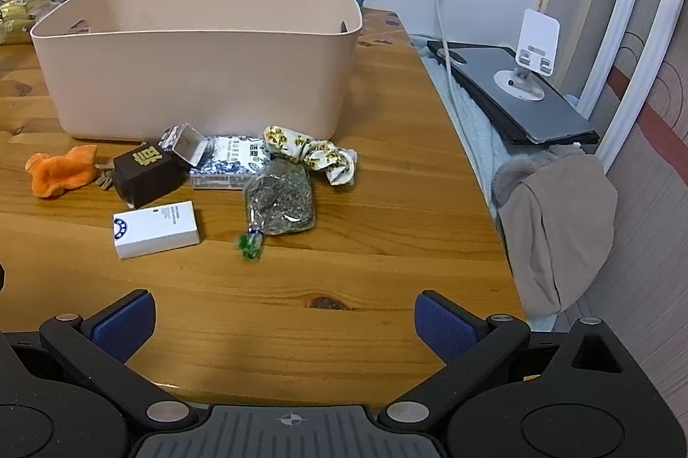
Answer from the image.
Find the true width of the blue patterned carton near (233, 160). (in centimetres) 5.3 centimetres.
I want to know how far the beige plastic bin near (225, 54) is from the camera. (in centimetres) 29.2 centimetres.
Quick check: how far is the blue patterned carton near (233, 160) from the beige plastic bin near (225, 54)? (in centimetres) 8.5 centimetres.
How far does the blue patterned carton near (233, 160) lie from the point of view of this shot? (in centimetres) 32.7 centimetres.
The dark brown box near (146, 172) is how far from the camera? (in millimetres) 298 millimetres.
